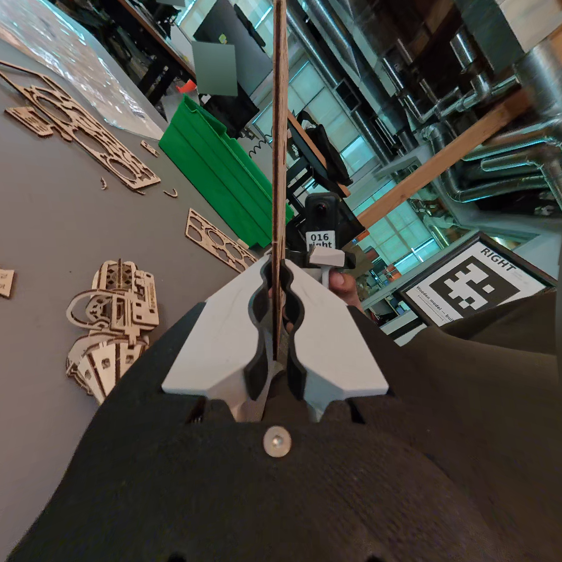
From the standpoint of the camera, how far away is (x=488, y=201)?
139.63 inches

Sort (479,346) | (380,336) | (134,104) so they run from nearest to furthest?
(380,336) → (479,346) → (134,104)

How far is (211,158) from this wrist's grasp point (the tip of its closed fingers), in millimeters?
383

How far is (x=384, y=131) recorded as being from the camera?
4931 millimetres

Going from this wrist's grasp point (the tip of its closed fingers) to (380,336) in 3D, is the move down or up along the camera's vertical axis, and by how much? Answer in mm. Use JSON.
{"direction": "down", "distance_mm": 33}

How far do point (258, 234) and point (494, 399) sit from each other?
41.0 centimetres

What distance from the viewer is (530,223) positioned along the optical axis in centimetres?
268.9

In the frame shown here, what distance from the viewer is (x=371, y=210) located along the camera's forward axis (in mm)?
2692

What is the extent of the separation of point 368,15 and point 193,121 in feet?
16.329

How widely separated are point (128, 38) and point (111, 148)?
476.1 cm

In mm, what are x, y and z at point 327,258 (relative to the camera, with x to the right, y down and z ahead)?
(39, -19, 197)

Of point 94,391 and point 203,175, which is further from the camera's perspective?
point 203,175

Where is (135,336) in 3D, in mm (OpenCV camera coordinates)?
(-81, 31, 131)

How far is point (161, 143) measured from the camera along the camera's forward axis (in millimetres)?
451

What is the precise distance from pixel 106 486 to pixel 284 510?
3.3cm

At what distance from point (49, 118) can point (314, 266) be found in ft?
1.065

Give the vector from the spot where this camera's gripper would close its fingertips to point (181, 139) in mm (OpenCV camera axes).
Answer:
(-187, -249, 288)

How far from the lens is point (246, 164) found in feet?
2.056

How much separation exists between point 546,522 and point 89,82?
0.696m

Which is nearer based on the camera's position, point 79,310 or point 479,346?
point 79,310

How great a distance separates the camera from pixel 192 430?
0.052m

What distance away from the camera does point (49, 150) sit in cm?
23.0

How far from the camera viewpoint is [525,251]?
7.847ft

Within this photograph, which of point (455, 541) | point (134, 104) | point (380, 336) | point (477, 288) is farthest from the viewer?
point (477, 288)

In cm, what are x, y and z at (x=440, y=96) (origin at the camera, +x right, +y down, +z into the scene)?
(237.7, -275.7, 352.2)

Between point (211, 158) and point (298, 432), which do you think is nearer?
point (298, 432)

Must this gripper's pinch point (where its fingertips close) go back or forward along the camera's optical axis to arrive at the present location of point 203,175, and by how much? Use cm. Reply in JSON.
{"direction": "forward", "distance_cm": 30.5}
